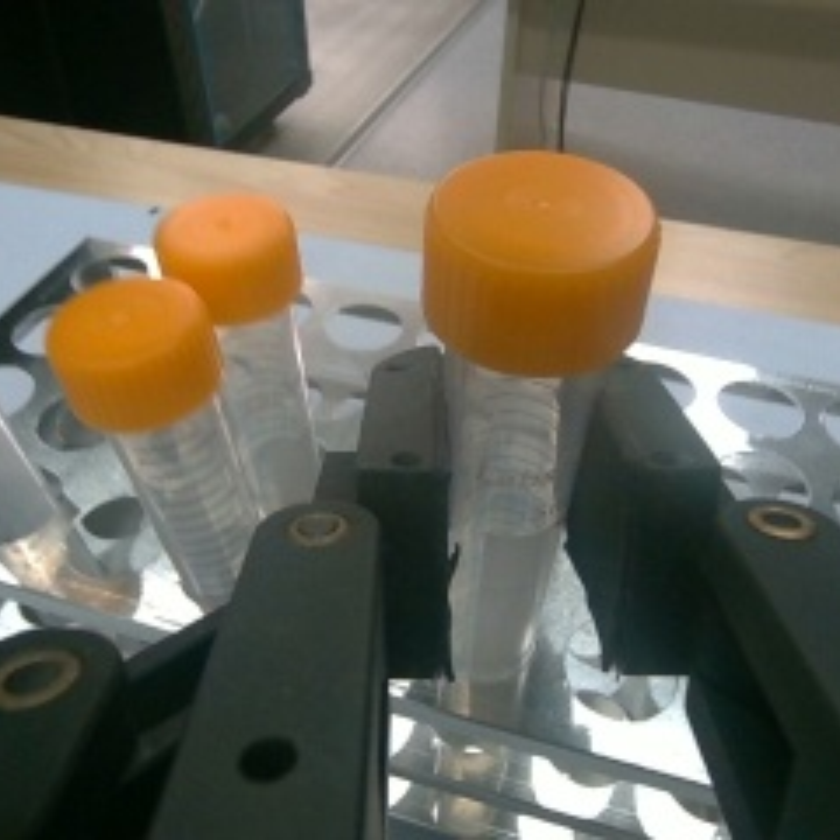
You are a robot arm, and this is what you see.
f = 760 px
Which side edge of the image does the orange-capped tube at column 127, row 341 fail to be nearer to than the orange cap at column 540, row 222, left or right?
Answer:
right
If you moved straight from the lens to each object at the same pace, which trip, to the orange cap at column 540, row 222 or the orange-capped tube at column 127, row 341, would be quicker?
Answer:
the orange cap
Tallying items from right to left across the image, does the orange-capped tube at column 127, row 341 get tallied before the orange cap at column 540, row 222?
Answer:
no
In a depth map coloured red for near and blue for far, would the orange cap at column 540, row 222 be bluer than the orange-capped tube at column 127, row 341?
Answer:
no
